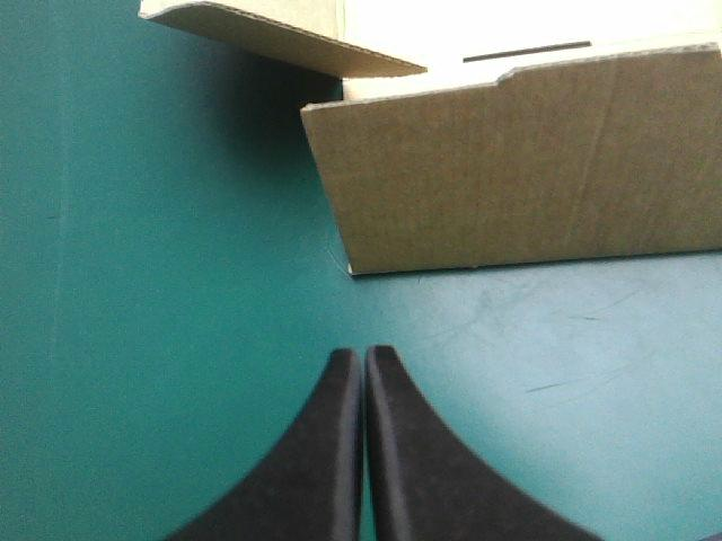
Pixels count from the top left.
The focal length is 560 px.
<question>Along the viewing direction, how far away is the box located at (517, 132)? No need to be exact.</question>
<answer>By my estimate, the box located at (517, 132) is 17 centimetres from the camera.</answer>
<question>Lateral shift needed to align the end effector with the box located at (517, 132)? No need to be exact.</question>
<answer>For the fingers to line up with the box located at (517, 132), the hand should shift 5 centimetres to the right.</answer>
